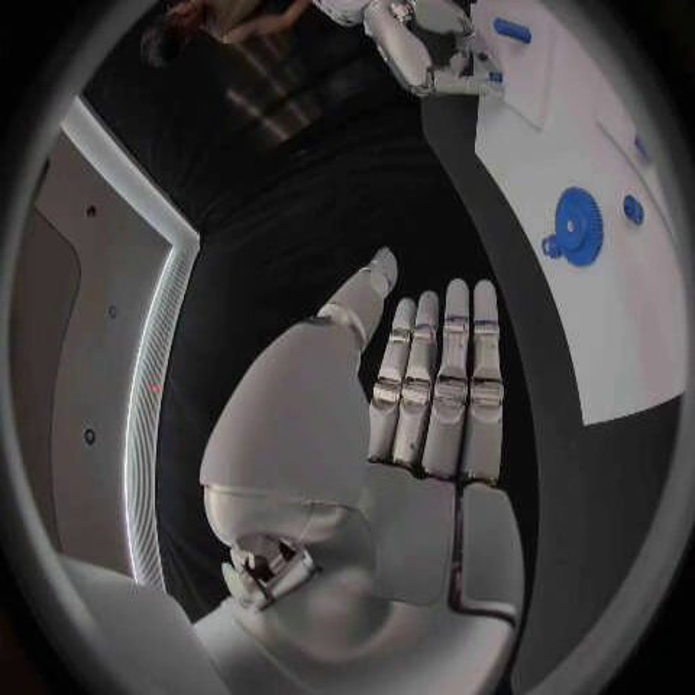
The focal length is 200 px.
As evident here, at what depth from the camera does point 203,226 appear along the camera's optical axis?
1224mm

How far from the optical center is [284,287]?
776 millimetres

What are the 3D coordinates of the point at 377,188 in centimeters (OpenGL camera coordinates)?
(11.3, 56.9, -76.1)

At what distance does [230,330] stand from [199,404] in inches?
13.39

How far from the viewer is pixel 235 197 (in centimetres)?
109.4

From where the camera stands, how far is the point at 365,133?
840 mm

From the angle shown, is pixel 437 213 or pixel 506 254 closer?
pixel 506 254

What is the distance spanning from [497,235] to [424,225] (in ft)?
1.33

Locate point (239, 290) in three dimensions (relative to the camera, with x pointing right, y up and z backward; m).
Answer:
(-0.568, 0.234, -0.880)

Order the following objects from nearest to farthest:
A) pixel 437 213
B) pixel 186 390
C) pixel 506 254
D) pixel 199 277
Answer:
pixel 506 254
pixel 437 213
pixel 186 390
pixel 199 277

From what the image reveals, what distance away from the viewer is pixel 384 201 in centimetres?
72.8

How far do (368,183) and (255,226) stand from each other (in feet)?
2.25

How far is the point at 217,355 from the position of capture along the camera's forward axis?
2.654 feet

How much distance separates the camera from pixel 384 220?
702mm

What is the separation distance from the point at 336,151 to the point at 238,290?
2.737 feet

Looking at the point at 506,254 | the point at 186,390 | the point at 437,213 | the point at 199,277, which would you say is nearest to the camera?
the point at 506,254

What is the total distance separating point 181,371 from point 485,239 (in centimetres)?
142.5

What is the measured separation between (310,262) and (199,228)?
130.6 centimetres

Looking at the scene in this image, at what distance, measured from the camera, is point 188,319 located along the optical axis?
101.5 cm

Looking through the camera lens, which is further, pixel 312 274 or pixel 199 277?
pixel 199 277

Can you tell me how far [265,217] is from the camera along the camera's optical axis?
0.99 m

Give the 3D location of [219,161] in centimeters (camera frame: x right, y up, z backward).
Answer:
(-84.1, 94.9, -85.4)

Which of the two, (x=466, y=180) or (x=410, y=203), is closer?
(x=466, y=180)
